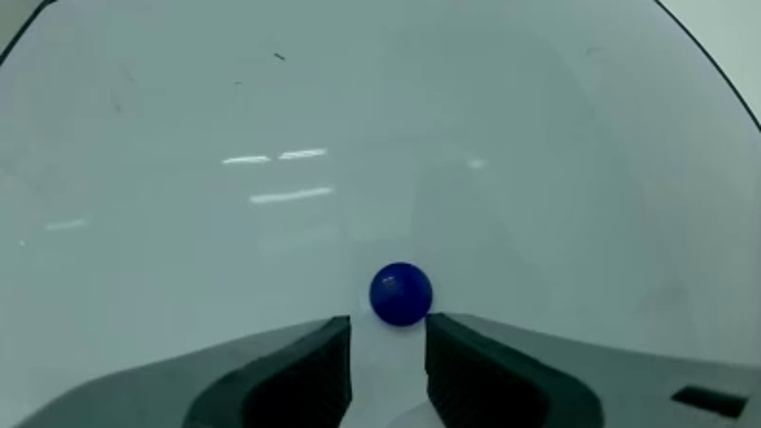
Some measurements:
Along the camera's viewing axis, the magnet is twelve centimetres out.
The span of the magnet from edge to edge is three centimetres.
